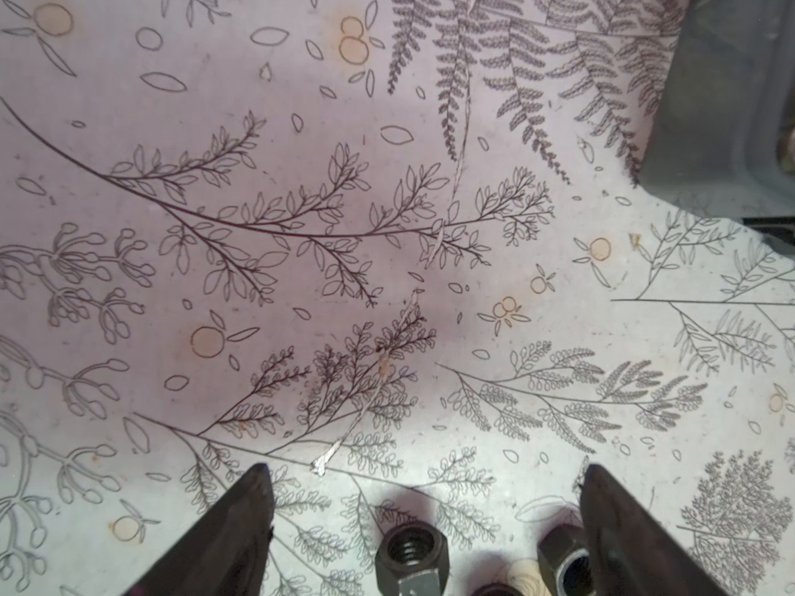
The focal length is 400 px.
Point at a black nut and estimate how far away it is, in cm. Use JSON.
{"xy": [411, 560], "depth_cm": 12.2}
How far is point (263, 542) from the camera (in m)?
0.09
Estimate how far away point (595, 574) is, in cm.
8.5
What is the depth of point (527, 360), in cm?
14.3
